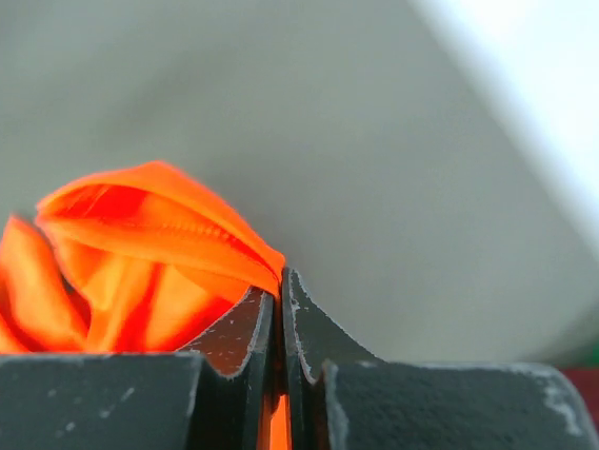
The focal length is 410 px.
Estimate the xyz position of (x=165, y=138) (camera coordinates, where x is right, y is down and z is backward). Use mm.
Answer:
(-114, -74, -349)

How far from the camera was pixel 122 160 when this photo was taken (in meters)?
0.340

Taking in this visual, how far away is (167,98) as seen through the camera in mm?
350

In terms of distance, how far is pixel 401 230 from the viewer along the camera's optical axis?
0.397 m

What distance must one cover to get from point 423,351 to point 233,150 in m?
0.261

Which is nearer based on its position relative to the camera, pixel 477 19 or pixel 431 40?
pixel 477 19

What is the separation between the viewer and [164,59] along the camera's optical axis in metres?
0.350

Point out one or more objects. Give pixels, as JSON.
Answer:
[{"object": "orange cloth", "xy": [154, 252]}]

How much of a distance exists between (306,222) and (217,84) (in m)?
0.145

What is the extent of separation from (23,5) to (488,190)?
1.480ft

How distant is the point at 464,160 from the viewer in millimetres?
415

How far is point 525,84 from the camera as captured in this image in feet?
1.165

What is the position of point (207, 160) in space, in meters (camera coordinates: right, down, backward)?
(-0.080, -0.056, -0.356)

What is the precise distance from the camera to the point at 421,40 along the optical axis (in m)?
0.407

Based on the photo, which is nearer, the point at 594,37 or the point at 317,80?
the point at 594,37

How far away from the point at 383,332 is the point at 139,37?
0.341 metres

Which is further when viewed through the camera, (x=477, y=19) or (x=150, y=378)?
(x=477, y=19)

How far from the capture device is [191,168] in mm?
353
